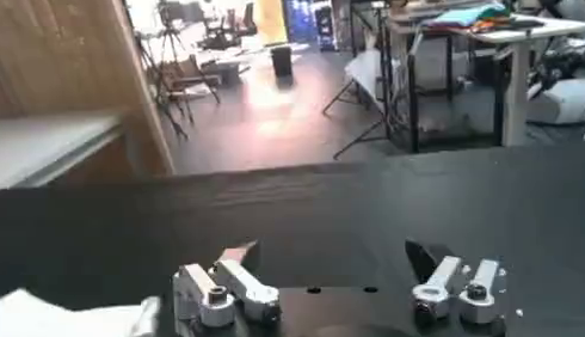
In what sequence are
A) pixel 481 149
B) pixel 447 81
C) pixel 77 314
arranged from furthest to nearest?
pixel 447 81, pixel 481 149, pixel 77 314

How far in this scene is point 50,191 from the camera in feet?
2.368

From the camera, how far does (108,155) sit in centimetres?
127.6

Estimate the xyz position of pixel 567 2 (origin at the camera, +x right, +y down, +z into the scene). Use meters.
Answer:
(1.650, -0.989, 2.178)

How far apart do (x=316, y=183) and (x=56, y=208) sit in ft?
1.409

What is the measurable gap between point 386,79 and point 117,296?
6.881 feet

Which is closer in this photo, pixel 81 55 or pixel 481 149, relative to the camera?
pixel 481 149

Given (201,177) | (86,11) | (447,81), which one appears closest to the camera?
(201,177)

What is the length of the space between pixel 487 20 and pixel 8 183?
1.694 m

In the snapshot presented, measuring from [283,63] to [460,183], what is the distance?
16.570 feet

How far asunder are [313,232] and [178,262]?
0.523 feet

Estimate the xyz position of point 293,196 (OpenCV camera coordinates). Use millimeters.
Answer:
(2, 39, 549)

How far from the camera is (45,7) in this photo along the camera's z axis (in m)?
1.281

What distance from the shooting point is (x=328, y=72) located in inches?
195.53

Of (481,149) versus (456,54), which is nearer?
(481,149)

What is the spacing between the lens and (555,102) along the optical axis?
90.30 inches

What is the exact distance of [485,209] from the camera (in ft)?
1.450

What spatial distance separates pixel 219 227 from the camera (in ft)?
1.671

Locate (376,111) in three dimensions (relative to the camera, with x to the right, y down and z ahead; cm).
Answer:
(72.9, -48.8, 330.5)

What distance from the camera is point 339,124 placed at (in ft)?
10.371

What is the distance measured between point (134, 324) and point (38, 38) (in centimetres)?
135.5

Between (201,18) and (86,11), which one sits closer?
(86,11)

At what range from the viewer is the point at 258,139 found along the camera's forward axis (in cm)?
320.0
